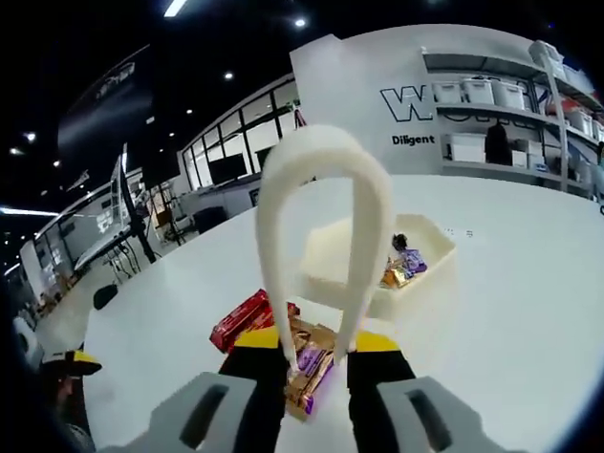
Which is farther out, the red packet at (246, 320) or the cream container at (336, 257)? Answer in a sentence. Answer: My answer is the cream container.
Please tell me whether the spot at (413, 250) or the spot at (418, 117) is farther from the camera. Answer in a sentence. Answer: The spot at (418, 117) is the more distant one.
What is the depth value of the spot at (442, 190)? Answer in a sentence. Answer: I'd say 49.7 centimetres.
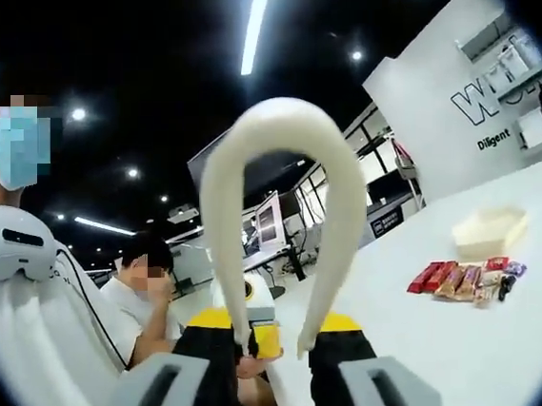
Which is farther out, the spot at (310, 194) or the spot at (430, 134)? Answer in a sentence. Answer: My answer is the spot at (310, 194).
Please tell me whether the spot at (397, 245) or the spot at (199, 164) is farther from the camera. Answer in a sentence. Answer: The spot at (199, 164) is the more distant one.
What is the depth value of the spot at (428, 289)? Answer in a sentence. Answer: I'd say 23.3 centimetres.
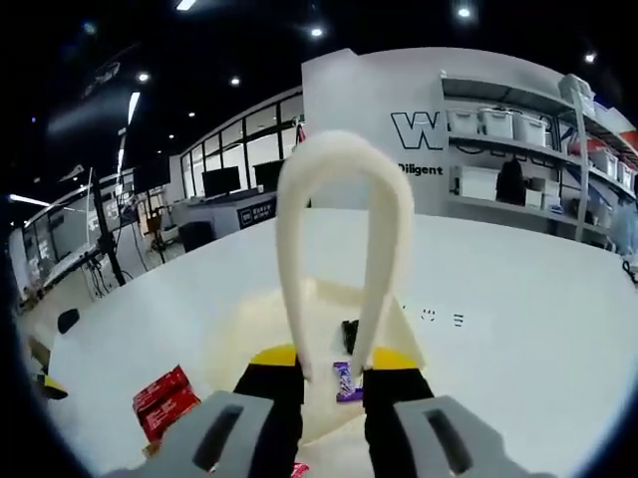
Which is farther out, the cream container at (249, 350) or the spot at (437, 231)? Answer in a sentence. Answer: My answer is the spot at (437, 231).
Please tell me whether the spot at (505, 295) or the spot at (188, 221) is farther from the camera. Answer in a sentence. Answer: The spot at (188, 221) is the more distant one.
What is the depth value of the spot at (244, 174)? Answer in a sentence. Answer: I'd say 433.7 centimetres.
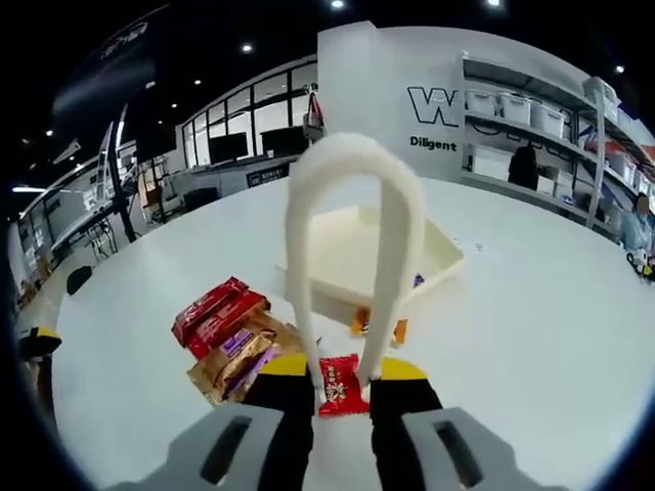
Which is farther out, the spot at (219, 394) or the spot at (169, 186)? Answer in a sentence. Answer: My answer is the spot at (169, 186).
Please tell me whether the spot at (324, 345) or the spot at (176, 151) is farther from the camera. Answer in a sentence. Answer: The spot at (176, 151) is the more distant one.
What is the depth value of the spot at (311, 97)? Answer in a sentence. Answer: I'd say 235.6 centimetres.
